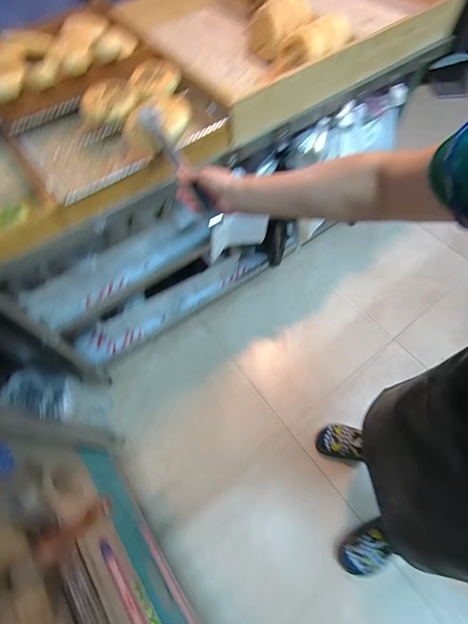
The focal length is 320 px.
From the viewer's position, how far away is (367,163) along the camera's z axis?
36.7 cm

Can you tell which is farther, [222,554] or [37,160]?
[222,554]

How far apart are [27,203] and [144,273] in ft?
1.333

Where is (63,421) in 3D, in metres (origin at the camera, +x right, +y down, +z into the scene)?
(-0.542, 0.346, 1.001)

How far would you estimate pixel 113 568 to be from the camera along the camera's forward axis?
640 millimetres

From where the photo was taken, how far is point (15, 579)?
457mm

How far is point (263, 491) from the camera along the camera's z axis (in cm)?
115.2

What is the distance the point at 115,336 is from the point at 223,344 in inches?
18.91

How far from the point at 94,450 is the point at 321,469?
795mm

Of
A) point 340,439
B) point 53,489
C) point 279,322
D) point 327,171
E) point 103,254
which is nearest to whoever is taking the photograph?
point 327,171

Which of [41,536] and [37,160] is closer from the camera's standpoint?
[41,536]

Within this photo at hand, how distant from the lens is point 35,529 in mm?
541

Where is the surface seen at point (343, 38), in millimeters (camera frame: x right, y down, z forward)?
(265, -662, 764)

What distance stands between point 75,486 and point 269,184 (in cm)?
74.8

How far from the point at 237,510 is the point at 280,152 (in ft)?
3.848

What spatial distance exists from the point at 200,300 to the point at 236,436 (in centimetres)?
56.0

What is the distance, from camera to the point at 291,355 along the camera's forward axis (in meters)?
1.350

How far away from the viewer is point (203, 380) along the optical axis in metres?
1.348

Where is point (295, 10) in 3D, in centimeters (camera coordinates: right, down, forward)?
(15.9, -78.1, 81.7)

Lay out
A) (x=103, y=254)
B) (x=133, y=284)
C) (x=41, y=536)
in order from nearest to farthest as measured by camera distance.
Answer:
(x=41, y=536) → (x=103, y=254) → (x=133, y=284)

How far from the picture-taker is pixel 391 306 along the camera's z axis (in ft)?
4.726

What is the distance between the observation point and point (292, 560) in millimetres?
1073

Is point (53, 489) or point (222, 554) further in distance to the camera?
point (222, 554)
